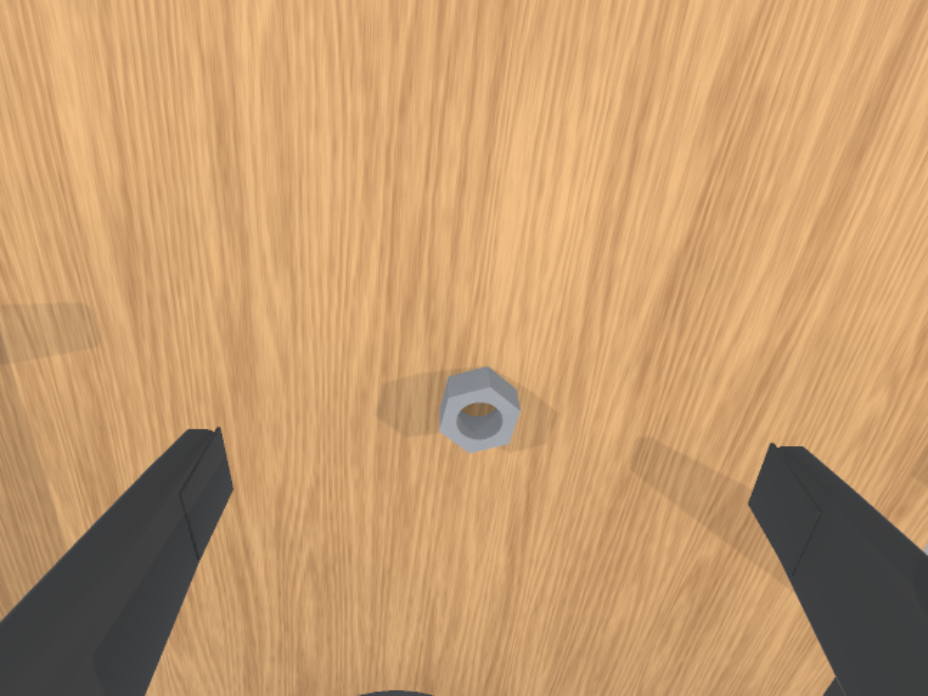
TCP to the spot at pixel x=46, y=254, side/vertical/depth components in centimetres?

Left 14.0 centimetres, then up 0.4 centimetres, then forward 9.3 centimetres

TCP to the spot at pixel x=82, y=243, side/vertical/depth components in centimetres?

Left 12.7 centimetres, then up 0.7 centimetres, then forward 9.3 centimetres

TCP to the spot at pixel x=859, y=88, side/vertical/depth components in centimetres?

Right 10.7 centimetres, then up 5.3 centimetres, then forward 9.8 centimetres

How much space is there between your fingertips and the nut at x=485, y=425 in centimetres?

Roughly 10.8 centimetres

